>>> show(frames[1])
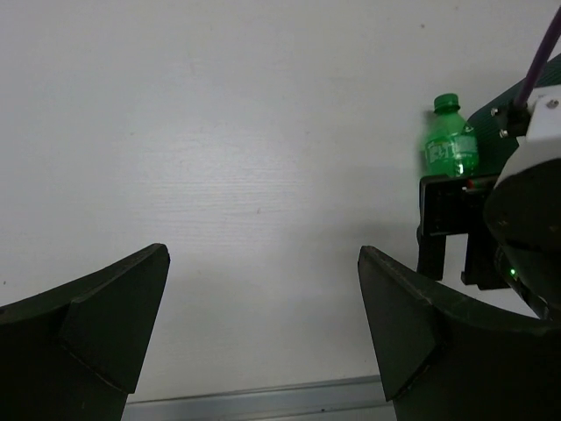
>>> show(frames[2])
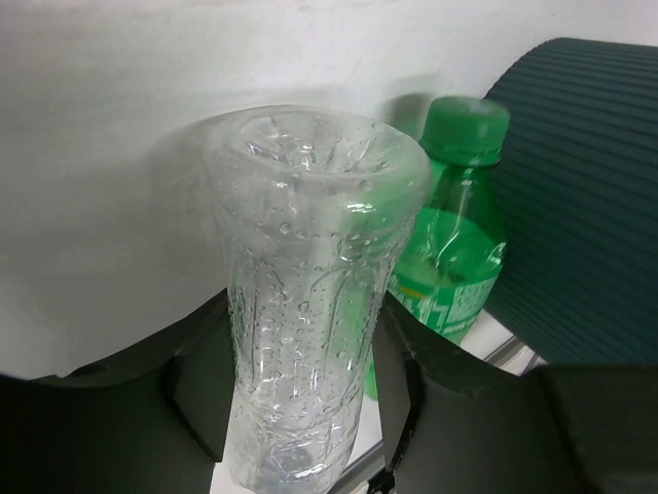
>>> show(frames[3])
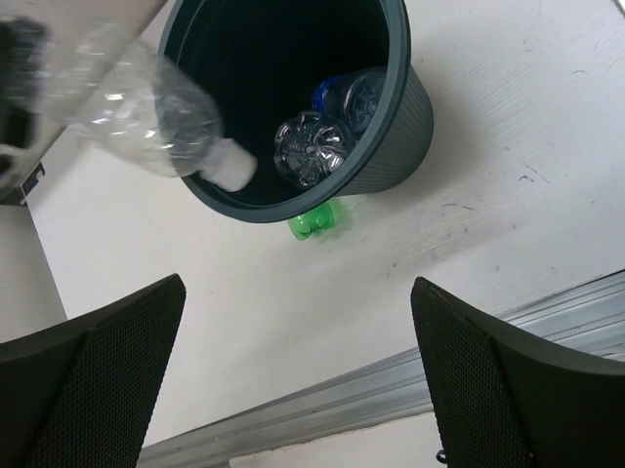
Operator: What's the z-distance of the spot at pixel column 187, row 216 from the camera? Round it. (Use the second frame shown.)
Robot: 13 centimeters or so.
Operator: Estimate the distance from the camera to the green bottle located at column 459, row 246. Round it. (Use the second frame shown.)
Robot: Depth: 16 centimeters.
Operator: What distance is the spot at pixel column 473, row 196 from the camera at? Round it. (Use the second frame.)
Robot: 16 centimeters from the camera.
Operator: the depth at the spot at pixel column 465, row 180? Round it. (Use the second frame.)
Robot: Around 16 centimeters.
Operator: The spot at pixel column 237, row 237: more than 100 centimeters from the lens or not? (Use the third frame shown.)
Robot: Nope
